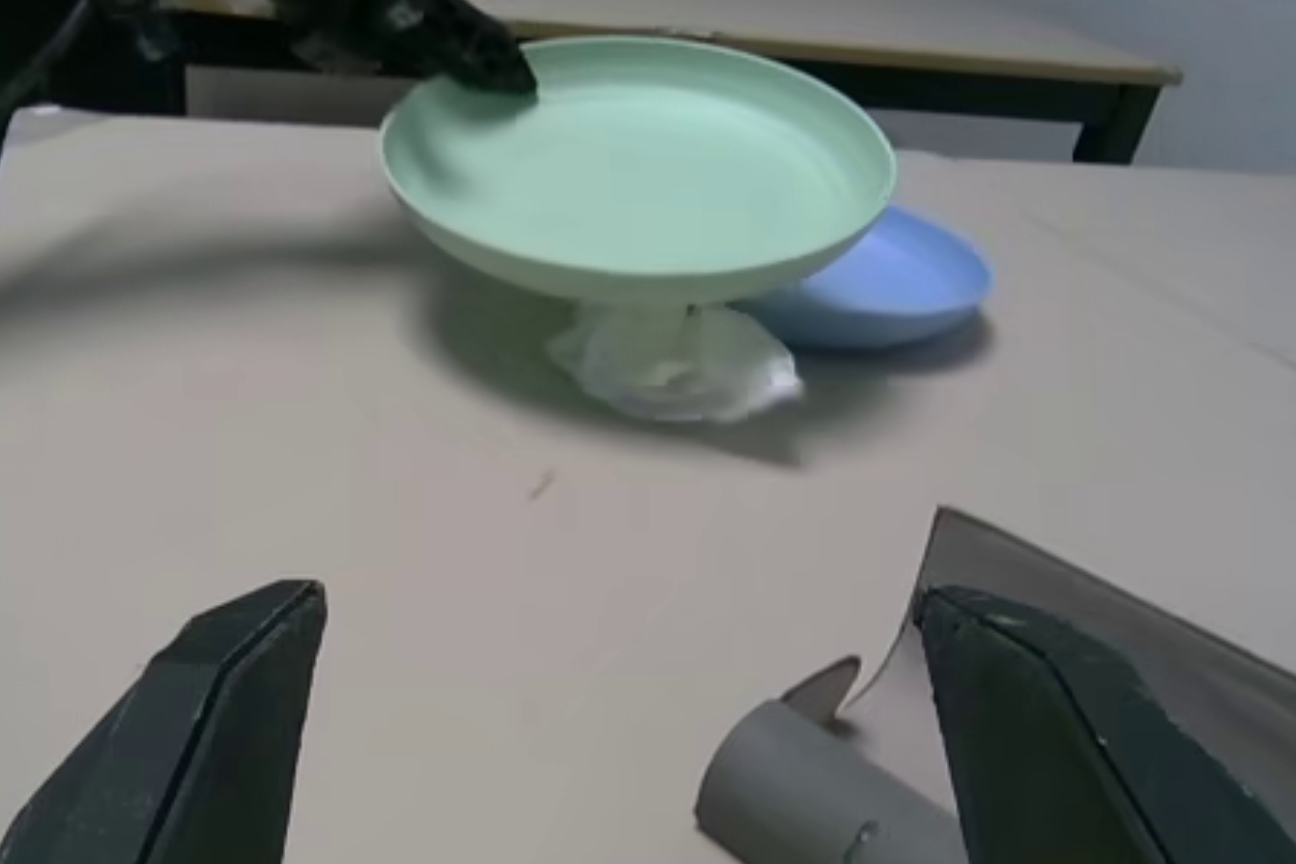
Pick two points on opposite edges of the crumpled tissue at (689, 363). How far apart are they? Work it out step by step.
Physical size ~ 8.5 cm
Endpoints: (558, 363), (792, 363)
Apparent size = 792 - 558 = 234 px
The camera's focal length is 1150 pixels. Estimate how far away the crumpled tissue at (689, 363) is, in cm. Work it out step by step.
Distance = focal length * physical size / apparent size = 1150 * 8.5 / 234 = 41.8 cm
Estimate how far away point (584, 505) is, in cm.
34.1
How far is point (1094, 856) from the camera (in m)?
0.087
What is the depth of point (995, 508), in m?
0.374
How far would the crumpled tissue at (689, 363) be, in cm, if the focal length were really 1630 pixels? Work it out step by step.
Distance = focal length * physical size / apparent size = 1630 * 8.5 / 234 = 59.2 cm
